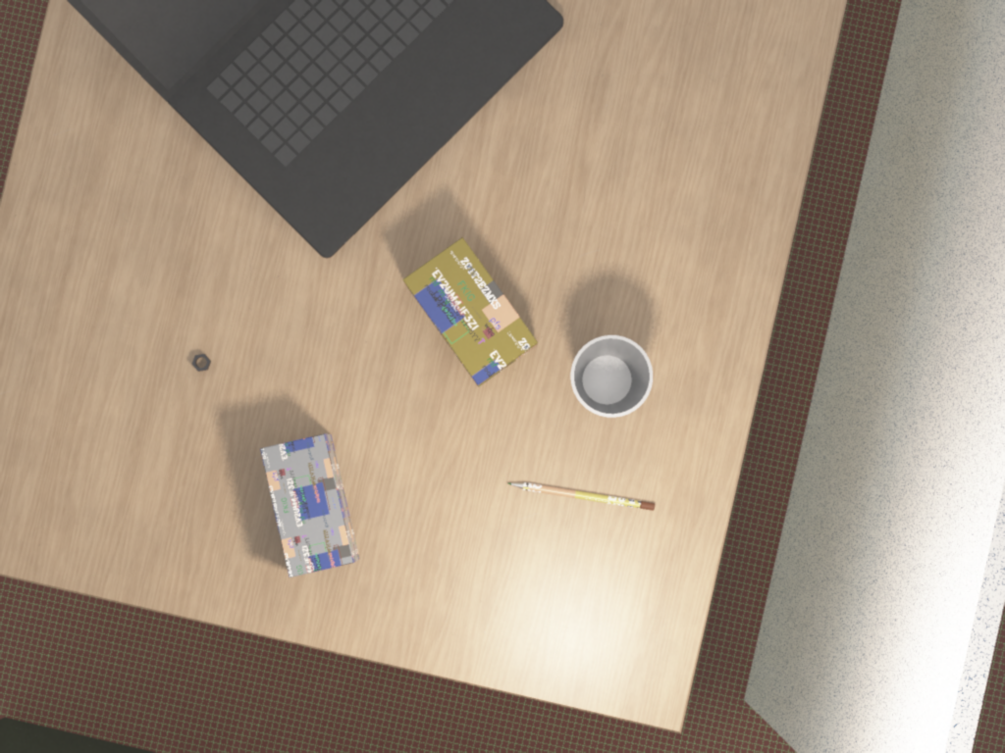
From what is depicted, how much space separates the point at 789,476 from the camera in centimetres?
270.2

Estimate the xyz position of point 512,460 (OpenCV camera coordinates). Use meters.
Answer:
(0.010, 0.083, 2.045)

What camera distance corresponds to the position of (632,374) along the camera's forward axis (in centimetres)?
203.6

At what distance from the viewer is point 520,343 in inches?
78.09

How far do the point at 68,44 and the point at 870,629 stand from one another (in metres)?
0.97

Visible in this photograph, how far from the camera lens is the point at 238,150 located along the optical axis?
6.710 ft

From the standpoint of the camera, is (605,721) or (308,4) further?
(605,721)

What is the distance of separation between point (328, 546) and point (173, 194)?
0.39m

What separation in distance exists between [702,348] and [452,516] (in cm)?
29.7

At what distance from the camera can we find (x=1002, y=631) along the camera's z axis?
2694 millimetres

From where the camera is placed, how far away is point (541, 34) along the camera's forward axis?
6.726 feet

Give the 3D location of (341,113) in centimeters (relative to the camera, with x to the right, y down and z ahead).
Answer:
(-16.0, -26.1, 204.7)

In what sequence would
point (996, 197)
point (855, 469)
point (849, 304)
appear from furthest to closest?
1. point (849, 304)
2. point (855, 469)
3. point (996, 197)

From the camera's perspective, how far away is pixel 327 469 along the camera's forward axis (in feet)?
6.45

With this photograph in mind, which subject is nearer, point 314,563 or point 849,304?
point 314,563

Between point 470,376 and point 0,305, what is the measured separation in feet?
1.55

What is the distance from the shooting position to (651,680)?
2036 mm
